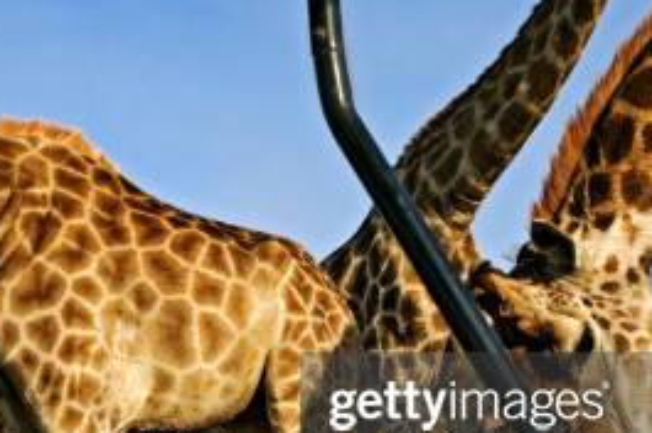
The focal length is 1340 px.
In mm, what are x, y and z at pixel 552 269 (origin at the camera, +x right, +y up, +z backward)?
(782, -187, -4808)

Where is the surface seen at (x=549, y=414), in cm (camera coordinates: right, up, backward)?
(34, -30, -210)

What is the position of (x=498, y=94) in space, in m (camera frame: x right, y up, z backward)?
(0.66, 0.47, -5.36)

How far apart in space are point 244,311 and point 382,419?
0.65 meters

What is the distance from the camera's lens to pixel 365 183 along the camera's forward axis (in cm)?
197

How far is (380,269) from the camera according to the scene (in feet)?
17.2

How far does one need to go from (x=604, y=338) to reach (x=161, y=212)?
1617mm

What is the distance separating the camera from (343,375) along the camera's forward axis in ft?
15.8

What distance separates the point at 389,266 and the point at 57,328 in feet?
4.88

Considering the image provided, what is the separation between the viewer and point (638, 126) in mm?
5261

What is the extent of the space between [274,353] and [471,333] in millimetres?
2683

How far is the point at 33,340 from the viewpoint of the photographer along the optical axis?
419 cm

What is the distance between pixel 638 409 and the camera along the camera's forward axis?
4430 millimetres

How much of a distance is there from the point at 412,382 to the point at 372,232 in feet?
2.61

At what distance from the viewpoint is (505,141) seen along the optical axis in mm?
5272

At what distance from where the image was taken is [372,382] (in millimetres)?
4910

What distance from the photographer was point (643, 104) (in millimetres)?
5319

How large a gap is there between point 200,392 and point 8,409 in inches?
25.6
